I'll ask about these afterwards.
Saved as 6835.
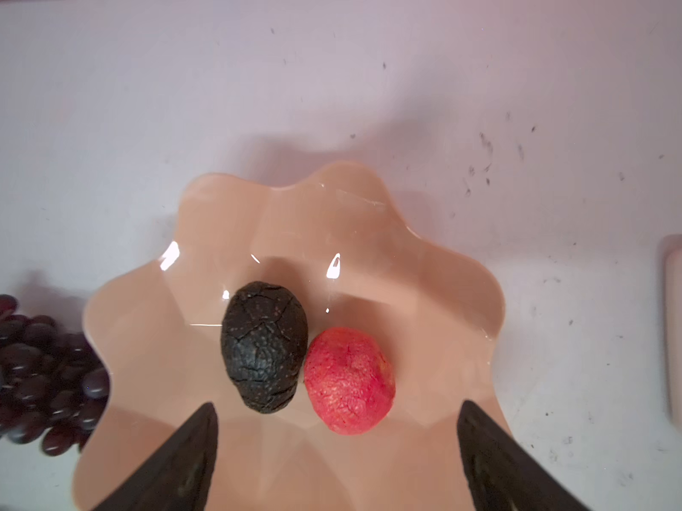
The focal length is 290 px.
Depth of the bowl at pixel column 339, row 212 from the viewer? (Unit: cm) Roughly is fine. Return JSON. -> {"result_cm": 20}
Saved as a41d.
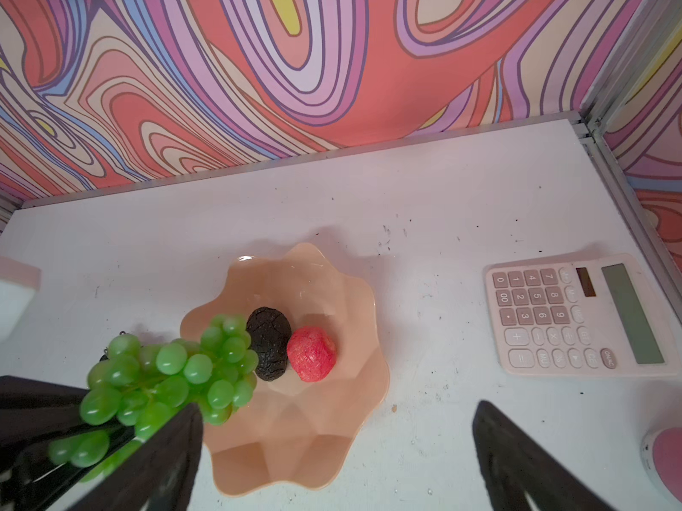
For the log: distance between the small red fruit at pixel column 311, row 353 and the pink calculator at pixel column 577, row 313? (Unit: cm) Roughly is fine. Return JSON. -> {"result_cm": 31}
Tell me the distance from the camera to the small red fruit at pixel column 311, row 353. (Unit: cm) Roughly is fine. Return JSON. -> {"result_cm": 32}
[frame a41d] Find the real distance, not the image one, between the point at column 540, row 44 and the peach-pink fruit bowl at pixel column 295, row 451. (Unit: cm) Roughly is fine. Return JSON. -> {"result_cm": 60}
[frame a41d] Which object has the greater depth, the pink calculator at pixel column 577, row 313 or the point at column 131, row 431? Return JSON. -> {"result": "pink calculator at pixel column 577, row 313"}
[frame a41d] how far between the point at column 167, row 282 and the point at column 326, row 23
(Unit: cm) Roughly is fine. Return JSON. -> {"result_cm": 44}
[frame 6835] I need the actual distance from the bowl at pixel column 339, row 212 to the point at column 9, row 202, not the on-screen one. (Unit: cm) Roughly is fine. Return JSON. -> {"result_cm": 31}
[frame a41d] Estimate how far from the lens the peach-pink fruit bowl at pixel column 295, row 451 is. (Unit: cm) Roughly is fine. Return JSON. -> {"result_cm": 31}
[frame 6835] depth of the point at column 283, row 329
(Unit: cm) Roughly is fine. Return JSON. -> {"result_cm": 19}
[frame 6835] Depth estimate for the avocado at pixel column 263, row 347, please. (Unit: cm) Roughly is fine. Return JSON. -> {"result_cm": 18}
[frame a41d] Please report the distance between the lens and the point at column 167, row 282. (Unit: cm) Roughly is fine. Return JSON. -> {"result_cm": 47}
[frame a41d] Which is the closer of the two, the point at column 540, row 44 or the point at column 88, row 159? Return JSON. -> {"result": "point at column 540, row 44"}
